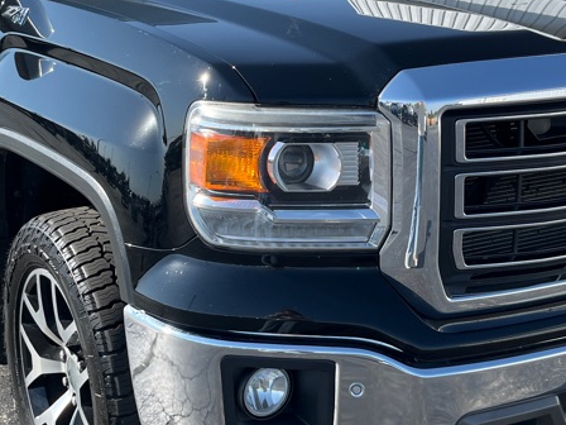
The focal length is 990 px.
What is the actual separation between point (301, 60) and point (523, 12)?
2.45ft

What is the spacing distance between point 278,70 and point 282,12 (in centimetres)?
44

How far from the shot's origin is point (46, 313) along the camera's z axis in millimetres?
2727

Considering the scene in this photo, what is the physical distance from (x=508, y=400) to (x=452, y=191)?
1.46 ft

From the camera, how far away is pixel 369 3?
259cm

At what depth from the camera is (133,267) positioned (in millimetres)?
2165

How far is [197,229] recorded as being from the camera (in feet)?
6.73

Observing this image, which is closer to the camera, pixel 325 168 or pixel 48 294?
pixel 325 168

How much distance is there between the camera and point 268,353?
6.46 ft

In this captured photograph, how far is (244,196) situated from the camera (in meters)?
2.03

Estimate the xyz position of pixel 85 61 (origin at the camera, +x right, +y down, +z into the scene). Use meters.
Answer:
(-0.50, -0.38, 2.49)

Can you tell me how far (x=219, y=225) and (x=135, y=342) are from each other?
1.05ft

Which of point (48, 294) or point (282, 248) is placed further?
point (48, 294)

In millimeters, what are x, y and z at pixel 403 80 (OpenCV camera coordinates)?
(244, -267, 1994)

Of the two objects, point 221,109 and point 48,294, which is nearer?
point 221,109

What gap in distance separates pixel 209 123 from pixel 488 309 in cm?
70

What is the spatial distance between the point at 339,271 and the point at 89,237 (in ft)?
2.36

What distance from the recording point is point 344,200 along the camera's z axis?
80.4 inches

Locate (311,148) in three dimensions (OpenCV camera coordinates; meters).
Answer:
(0.06, -0.13, 2.04)

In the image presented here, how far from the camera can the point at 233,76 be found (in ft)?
6.66

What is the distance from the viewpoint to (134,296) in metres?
2.15
